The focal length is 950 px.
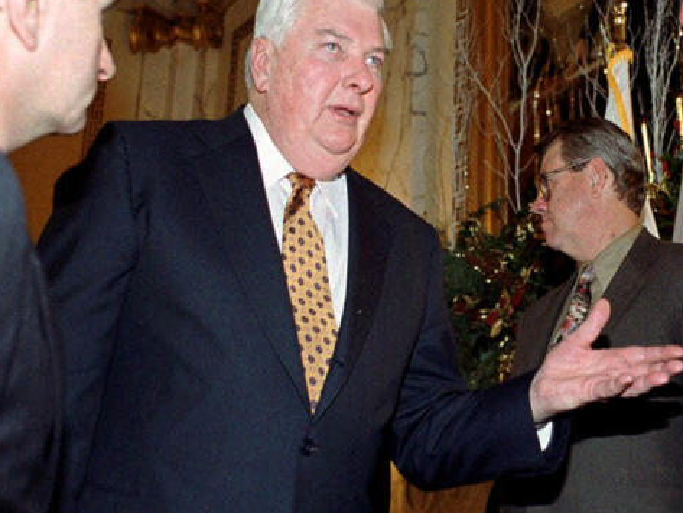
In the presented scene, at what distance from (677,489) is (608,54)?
7.14 ft

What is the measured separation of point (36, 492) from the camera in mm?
1031

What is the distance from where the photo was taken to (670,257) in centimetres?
247

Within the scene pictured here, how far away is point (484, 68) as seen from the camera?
5106mm

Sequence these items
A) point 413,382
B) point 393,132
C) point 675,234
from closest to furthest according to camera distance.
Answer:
point 413,382 → point 675,234 → point 393,132

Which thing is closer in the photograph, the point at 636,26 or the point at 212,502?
the point at 212,502

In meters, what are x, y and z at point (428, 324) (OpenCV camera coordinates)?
(0.20, 0.15, 2.15)

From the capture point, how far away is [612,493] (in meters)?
2.27

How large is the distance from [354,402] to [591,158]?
1392 millimetres

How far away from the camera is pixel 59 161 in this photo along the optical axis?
8355mm

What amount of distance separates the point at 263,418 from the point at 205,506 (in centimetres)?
18

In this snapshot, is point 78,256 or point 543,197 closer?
point 78,256

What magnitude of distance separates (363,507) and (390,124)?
4155 mm

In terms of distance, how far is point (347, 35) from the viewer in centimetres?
222

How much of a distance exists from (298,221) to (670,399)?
1.01 metres

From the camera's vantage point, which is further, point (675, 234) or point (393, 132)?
point (393, 132)

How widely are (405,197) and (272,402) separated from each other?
3825 mm

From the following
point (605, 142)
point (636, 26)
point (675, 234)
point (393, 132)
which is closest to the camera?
point (605, 142)

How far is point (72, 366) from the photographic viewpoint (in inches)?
66.0

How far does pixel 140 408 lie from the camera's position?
172cm

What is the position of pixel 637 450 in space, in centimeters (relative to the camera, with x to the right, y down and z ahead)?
(73, 47, 230)

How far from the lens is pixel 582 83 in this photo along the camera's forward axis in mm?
4425

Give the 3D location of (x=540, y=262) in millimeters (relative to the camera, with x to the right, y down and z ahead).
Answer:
(800, 23, 3776)
